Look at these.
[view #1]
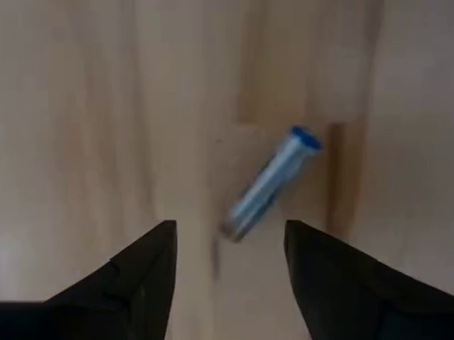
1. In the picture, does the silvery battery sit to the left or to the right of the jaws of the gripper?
right
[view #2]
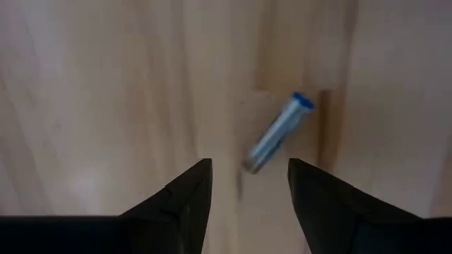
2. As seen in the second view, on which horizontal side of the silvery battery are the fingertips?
left
